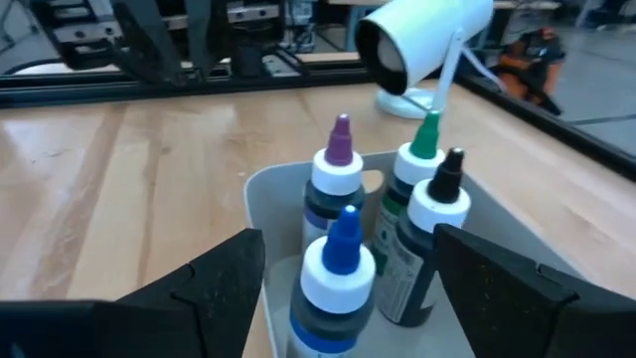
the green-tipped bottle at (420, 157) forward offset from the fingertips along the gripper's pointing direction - 7.5 cm.
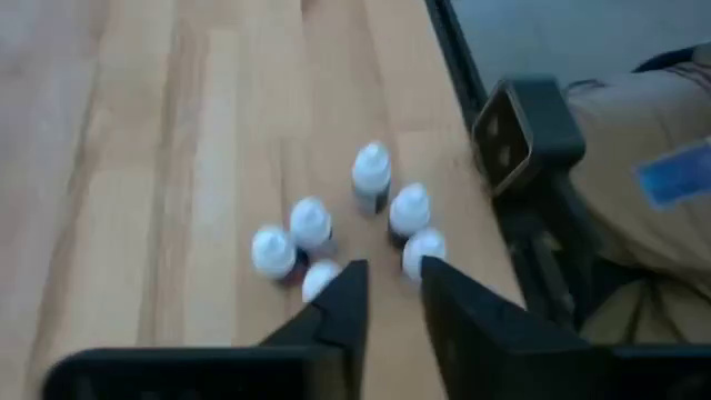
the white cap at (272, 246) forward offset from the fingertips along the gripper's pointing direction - 3.0 cm.
